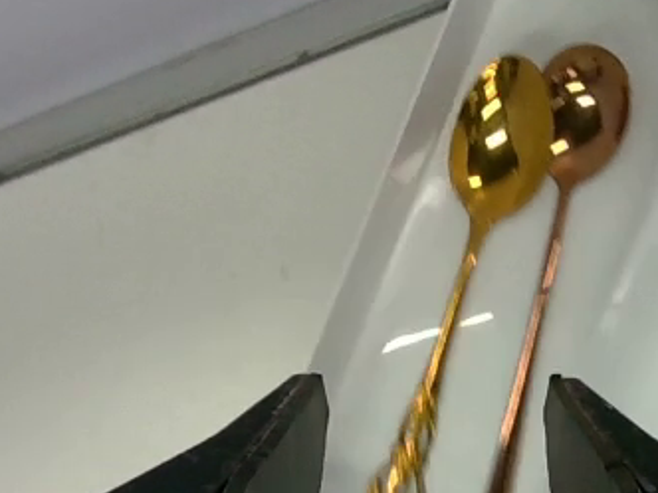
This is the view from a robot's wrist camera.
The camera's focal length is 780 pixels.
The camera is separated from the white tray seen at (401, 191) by 33.6 cm.
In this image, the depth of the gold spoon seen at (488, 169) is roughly 30.5 cm.
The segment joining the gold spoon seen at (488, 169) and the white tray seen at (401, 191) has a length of 4.5 cm.
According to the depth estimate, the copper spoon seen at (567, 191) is 31.2 cm from the camera.
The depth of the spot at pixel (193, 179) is 38.7 cm.
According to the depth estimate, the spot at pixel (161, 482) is 9.4 cm from the camera.
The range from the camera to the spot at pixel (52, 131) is 42.5 cm.
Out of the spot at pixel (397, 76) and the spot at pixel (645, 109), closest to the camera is the spot at pixel (645, 109).
